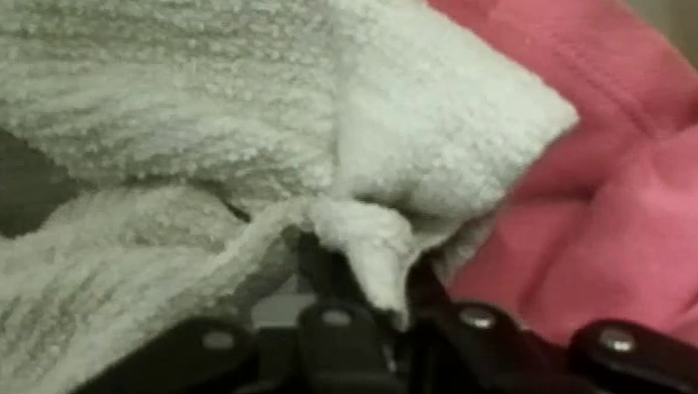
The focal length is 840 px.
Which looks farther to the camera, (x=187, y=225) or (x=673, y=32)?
(x=673, y=32)

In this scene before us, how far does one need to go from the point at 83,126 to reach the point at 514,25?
3.61 inches

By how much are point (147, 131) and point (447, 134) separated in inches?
2.15

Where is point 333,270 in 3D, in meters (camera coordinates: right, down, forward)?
(-0.003, 0.013, 0.149)

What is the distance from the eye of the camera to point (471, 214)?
153 millimetres

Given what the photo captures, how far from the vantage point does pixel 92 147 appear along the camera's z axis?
0.154 metres

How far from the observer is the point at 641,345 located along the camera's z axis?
127mm

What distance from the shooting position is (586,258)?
0.171 meters

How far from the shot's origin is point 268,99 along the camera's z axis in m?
0.159

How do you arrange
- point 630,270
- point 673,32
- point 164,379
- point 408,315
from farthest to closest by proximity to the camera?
1. point 673,32
2. point 630,270
3. point 408,315
4. point 164,379

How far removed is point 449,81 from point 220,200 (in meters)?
0.048

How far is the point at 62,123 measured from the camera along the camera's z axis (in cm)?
15.2

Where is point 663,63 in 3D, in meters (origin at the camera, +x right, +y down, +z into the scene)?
(0.064, -0.028, 0.187)

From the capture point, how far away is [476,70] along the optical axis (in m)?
0.155

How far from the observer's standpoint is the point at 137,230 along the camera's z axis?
15.5cm

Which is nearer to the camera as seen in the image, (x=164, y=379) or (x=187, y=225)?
(x=164, y=379)

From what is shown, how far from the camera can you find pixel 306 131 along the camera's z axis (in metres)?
0.159

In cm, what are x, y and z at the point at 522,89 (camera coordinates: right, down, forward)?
(3.0, -1.9, 15.3)

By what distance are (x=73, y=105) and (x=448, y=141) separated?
6.9cm

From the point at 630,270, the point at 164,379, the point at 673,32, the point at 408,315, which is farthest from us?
the point at 673,32

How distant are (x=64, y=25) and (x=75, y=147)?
24 millimetres

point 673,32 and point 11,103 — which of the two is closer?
point 11,103

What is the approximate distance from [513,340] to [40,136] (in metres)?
0.092
